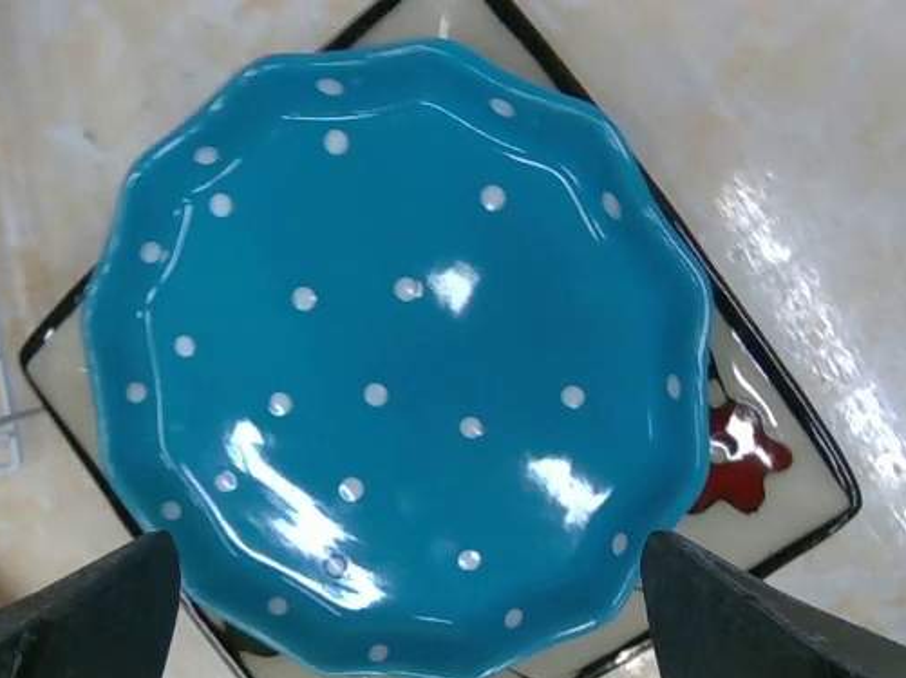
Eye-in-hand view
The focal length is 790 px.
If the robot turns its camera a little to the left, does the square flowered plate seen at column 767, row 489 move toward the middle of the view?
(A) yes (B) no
B
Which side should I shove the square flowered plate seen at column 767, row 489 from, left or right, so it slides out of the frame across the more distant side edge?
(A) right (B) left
A
